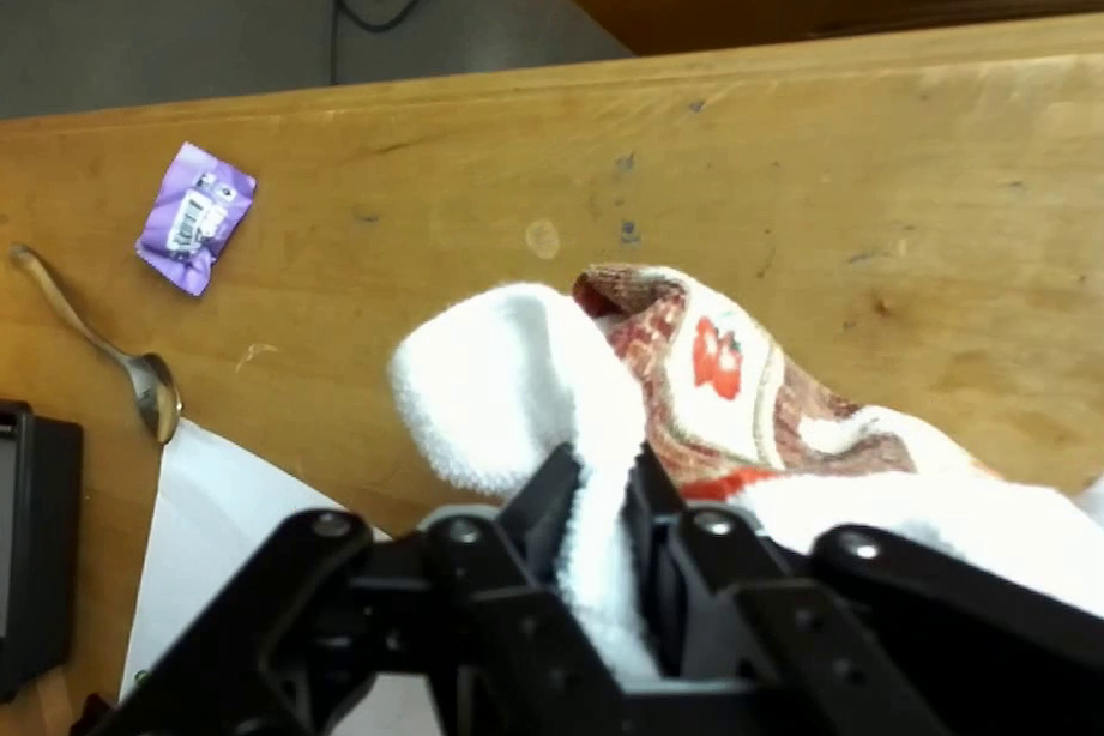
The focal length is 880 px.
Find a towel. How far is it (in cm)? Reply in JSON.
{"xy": [492, 385], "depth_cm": 16.8}
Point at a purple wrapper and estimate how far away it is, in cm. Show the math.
Pixel: (197, 219)
Edge pixels: (161, 275), (223, 160)
Size in pixels = sqrt((223 - 161)**2 + (275 - 160)**2) = 131 px
Real size ~ 7.0 cm
Distance from the camera = focal length * real size / size in pixels = 880 * 7.0 / 131 = 47.0 cm
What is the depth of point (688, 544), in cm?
12.4
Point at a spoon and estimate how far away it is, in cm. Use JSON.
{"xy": [149, 391], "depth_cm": 48.9}
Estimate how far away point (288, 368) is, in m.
0.442
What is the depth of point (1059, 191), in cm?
25.4
